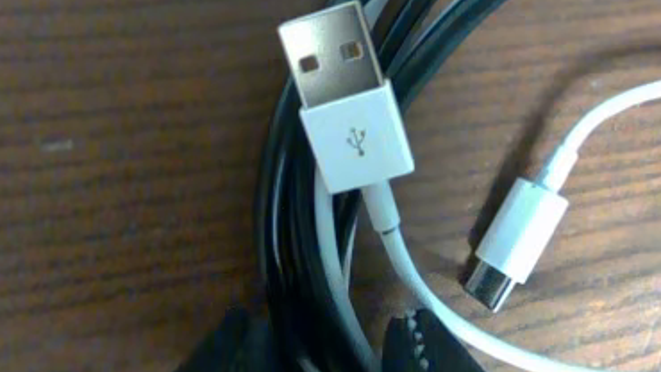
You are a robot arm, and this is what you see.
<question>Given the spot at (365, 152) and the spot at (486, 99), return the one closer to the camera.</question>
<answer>It's the spot at (365, 152).</answer>
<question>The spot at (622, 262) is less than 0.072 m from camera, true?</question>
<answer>no</answer>
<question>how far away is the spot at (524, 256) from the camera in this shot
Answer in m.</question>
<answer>Roughly 0.11 m from the viewpoint.</answer>
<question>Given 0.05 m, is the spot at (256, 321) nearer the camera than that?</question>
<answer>no</answer>
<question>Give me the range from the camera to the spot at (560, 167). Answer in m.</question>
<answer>Its depth is about 0.11 m.</answer>
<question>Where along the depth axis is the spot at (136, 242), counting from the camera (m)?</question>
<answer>Depth: 0.09 m.</answer>
